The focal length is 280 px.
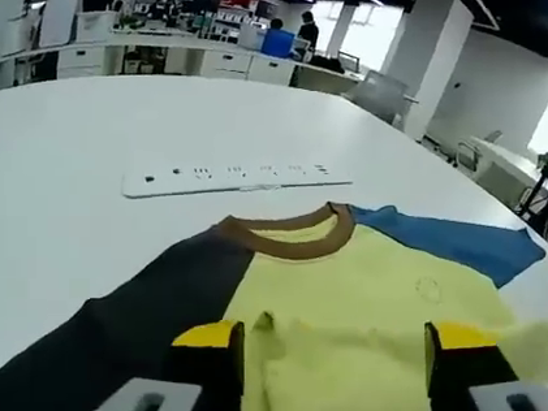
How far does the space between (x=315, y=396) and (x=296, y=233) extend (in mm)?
146

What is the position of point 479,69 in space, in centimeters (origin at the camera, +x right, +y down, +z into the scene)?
(337.4, -242.5, 329.2)

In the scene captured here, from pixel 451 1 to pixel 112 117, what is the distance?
14.765 ft

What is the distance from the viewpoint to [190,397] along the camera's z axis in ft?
0.212

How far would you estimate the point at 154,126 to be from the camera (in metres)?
0.384

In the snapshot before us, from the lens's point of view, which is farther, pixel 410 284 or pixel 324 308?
pixel 410 284

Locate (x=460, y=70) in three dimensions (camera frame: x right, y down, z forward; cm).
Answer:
(315.6, -247.1, 360.8)

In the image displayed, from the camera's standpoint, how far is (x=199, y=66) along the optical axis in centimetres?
189.9

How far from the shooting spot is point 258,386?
12.5 centimetres

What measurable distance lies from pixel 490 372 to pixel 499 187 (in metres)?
2.348

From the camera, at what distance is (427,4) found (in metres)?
2.894

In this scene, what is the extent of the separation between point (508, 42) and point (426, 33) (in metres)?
1.661

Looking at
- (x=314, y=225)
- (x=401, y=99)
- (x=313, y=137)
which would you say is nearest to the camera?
(x=314, y=225)

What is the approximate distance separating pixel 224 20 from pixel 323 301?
5947 millimetres

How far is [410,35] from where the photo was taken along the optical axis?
3301mm

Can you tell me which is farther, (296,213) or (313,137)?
(313,137)

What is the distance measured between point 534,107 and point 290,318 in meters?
4.938

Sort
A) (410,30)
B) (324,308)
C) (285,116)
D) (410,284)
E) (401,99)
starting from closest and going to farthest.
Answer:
1. (324,308)
2. (410,284)
3. (285,116)
4. (401,99)
5. (410,30)

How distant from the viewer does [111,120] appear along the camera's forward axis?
14.78 inches

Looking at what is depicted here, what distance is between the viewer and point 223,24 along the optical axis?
4642 millimetres

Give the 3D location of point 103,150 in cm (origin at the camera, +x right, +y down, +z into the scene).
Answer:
(-22.4, -6.9, 29.9)

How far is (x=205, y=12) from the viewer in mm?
4407

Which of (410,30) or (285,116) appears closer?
(285,116)
